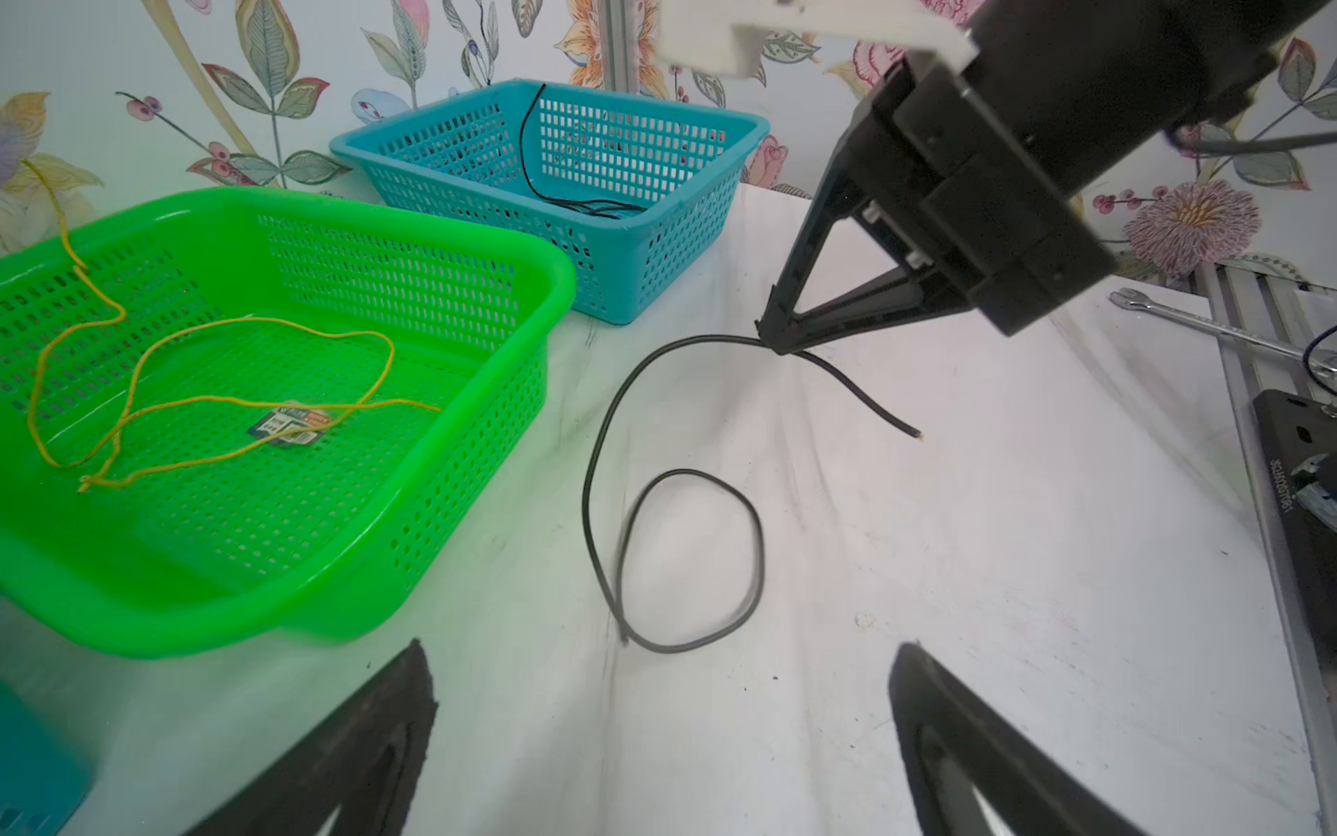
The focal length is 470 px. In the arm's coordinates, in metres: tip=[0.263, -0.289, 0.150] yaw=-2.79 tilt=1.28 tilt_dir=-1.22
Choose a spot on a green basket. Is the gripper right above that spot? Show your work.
Green basket: at (294, 535)
Where the gripper would land: (667, 804)
Offset right in the image ≈ -0.214 m
Offset up in the image ≈ 0.115 m
Image right, in the arm's axes = (cos(yaw), sin(yaw)) = (cos(-2.79), sin(-2.79)) = (-0.939, -0.344)
Image up, in the arm's axes = (-sin(yaw), cos(yaw)) = (0.344, -0.939)
Move = offset right * image right + offset up * image up = -0.214 * (-0.939, -0.344) + 0.115 * (0.344, -0.939) = (0.241, -0.034) m
New position = tip + move = (0.263, -0.289) + (0.241, -0.034) = (0.504, -0.323) m
Distance to move = sqrt(0.241^2 + (-0.034)^2) = 0.243 m
Lined up (within 0.02 m)? 0.243 >= 0.02, so no
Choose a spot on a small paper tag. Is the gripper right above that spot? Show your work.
Small paper tag: at (290, 416)
Where the gripper would land: (667, 804)
Offset right in the image ≈ -0.264 m
Offset up in the image ≈ 0.202 m
Image right, in the arm's axes = (cos(yaw), sin(yaw)) = (cos(-2.79), sin(-2.79)) = (-0.939, -0.344)
Image up, in the arm's axes = (-sin(yaw), cos(yaw)) = (0.344, -0.939)
Move = offset right * image right + offset up * image up = -0.264 * (-0.939, -0.344) + 0.202 * (0.344, -0.939) = (0.317, -0.099) m
New position = tip + move = (0.263, -0.289) + (0.317, -0.099) = (0.580, -0.388) m
Distance to move = sqrt(0.317^2 + (-0.099)^2) = 0.332 m
Lined up (within 0.02 m)? 0.332 >= 0.02, so no
